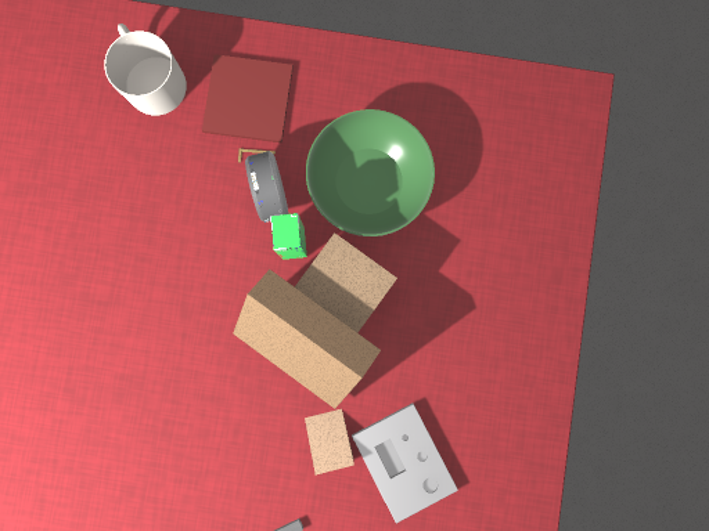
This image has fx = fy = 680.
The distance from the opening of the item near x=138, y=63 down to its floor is 73 millimetres.
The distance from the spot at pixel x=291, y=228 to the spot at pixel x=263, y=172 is 84 millimetres.
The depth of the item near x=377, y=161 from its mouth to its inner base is 51 millimetres.
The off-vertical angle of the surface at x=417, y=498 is 89 deg.
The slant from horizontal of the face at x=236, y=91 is 0 deg.
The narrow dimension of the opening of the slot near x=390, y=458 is 22 millimetres.
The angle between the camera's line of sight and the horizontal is 84 deg.
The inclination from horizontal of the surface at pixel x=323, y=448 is 28 deg.
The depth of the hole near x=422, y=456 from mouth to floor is 4 millimetres.
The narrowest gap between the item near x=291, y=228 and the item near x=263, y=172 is 7 millimetres.
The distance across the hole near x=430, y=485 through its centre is 19 millimetres.
